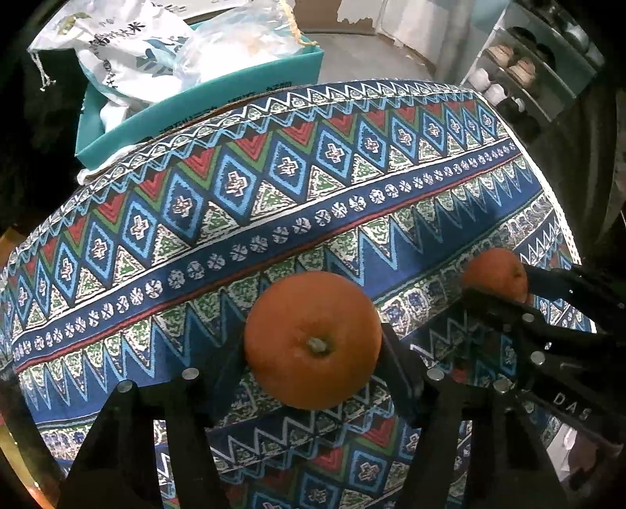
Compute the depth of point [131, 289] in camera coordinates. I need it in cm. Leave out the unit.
12.1
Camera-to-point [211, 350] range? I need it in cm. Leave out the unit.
12.4
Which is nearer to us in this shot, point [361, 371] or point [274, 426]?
point [361, 371]
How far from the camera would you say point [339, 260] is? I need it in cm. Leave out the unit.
14.9
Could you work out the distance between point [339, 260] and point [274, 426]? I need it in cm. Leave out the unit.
10.9
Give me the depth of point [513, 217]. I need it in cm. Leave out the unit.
17.3
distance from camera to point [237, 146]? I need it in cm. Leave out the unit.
14.1
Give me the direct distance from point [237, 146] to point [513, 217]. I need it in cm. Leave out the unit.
25.6
